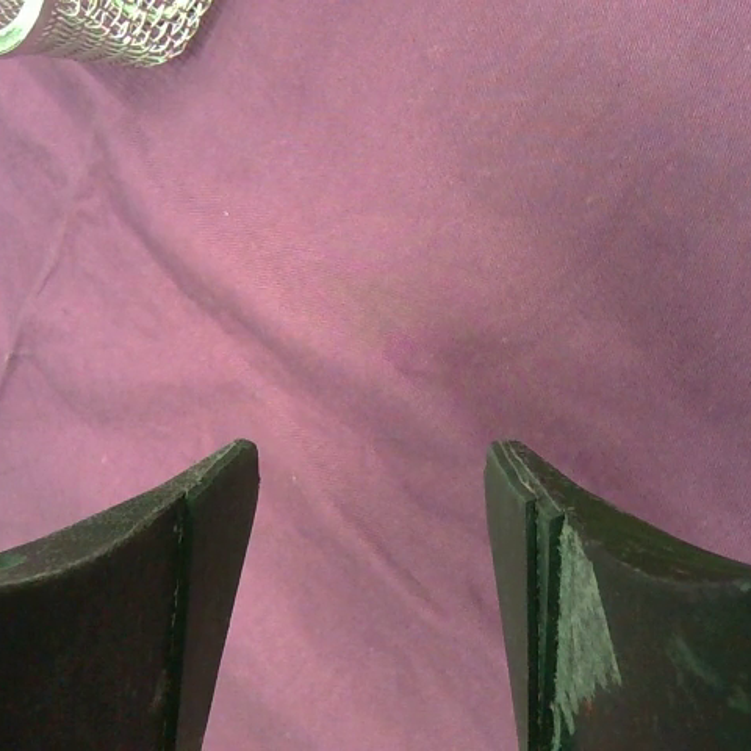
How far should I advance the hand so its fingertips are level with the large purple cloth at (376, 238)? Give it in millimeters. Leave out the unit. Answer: 91
